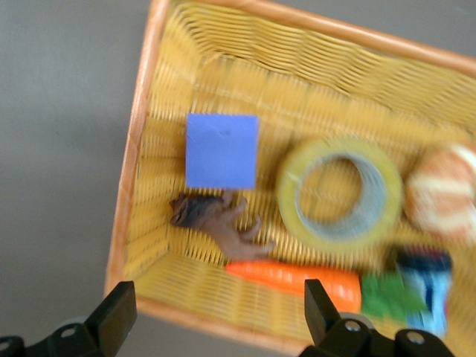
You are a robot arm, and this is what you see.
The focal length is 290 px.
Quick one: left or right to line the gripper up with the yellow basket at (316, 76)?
Right
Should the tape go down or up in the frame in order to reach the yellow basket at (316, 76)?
Up
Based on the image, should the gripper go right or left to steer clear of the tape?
Left
